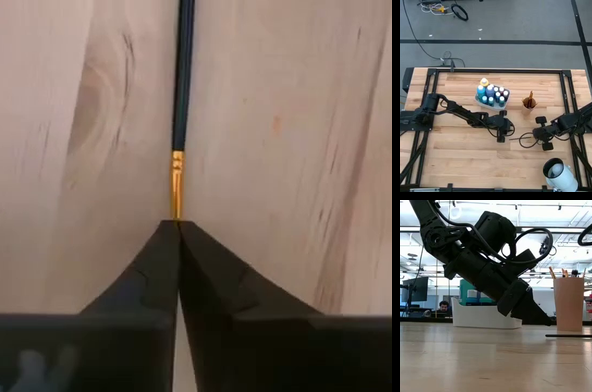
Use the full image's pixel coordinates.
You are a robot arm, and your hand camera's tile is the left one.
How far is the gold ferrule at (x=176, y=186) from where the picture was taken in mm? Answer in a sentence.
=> It's 108 millimetres away.
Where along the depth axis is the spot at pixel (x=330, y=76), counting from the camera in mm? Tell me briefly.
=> Maybe 117 millimetres.
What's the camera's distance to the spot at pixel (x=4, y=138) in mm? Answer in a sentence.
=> I'd estimate 100 millimetres.
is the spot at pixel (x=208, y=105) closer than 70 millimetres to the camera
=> no
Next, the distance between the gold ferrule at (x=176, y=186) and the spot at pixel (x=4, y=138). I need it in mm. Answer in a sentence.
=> That's roughly 54 millimetres.
